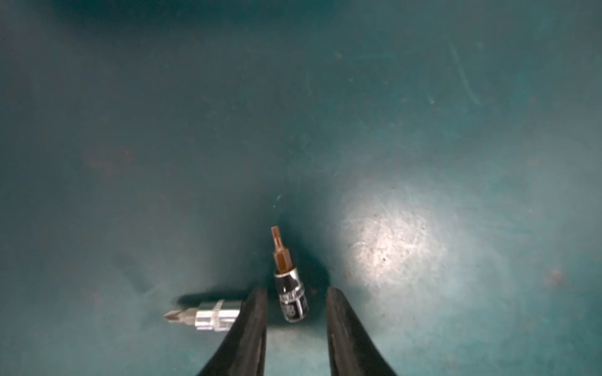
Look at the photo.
direct distance pixel (x=305, y=224)–the desktop @ (x=424, y=130) (m) ... 0.063
camera-to-desktop @ (x=424, y=130) distance (m) ... 0.089
pixel (x=502, y=199) distance from lens (m) ... 0.091
pixel (x=104, y=187) camera range (m) ... 0.095
depth of pixel (x=447, y=342) (m) ... 0.100
pixel (x=305, y=224) depth (from camera) (m) ... 0.095
